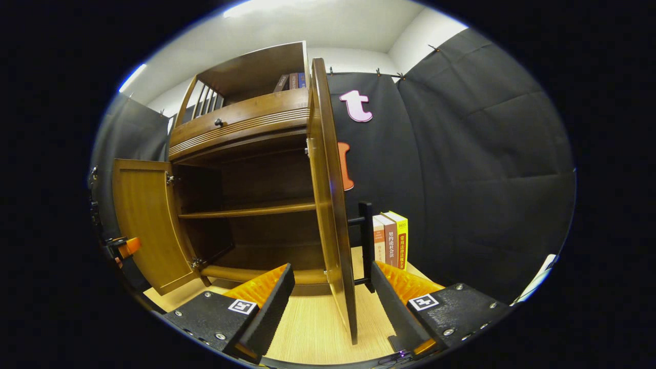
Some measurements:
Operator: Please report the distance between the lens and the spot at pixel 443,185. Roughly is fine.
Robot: 82 centimetres
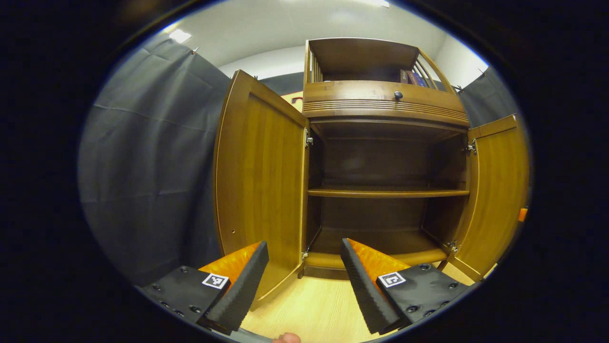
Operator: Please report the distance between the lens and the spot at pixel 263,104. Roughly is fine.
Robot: 22 centimetres
